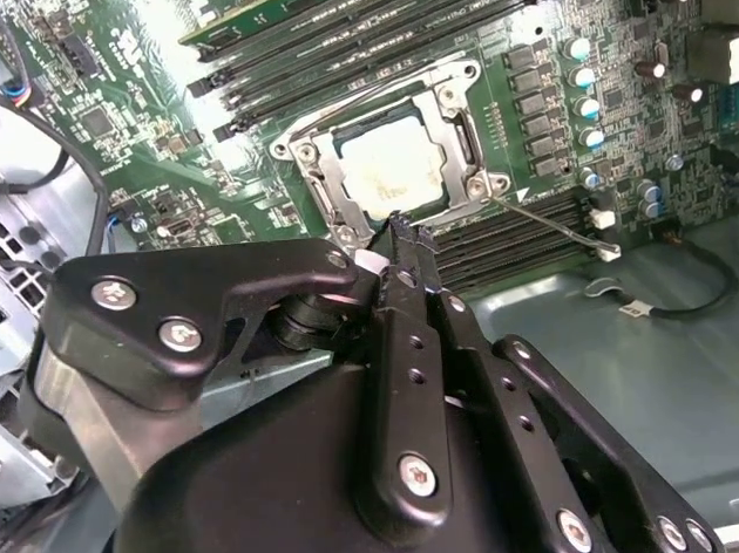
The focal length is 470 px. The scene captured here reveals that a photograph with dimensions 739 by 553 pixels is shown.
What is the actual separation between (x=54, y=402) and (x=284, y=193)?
174 millimetres

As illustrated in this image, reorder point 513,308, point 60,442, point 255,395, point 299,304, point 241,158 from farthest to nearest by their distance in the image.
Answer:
point 255,395
point 513,308
point 241,158
point 299,304
point 60,442

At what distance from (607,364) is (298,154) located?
16.8cm

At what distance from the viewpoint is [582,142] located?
0.710 feet

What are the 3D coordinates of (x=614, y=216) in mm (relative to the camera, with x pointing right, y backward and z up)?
(116, -220, 29)

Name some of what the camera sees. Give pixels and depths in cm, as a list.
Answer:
- silver cpu cover (319, 172): 22.4 cm

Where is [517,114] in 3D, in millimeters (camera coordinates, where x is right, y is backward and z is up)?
(68, -213, 75)

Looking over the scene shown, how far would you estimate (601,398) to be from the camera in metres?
0.189

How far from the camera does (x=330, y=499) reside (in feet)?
0.199

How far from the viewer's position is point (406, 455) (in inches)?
2.55

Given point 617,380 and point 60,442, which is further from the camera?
point 617,380

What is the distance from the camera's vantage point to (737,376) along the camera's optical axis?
173 mm

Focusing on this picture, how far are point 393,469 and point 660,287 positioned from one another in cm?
21.2

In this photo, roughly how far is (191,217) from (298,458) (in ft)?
0.644

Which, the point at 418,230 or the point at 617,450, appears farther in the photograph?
the point at 418,230

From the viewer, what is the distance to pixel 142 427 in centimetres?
6.6

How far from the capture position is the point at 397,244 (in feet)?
0.476

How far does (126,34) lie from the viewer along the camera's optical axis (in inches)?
7.75
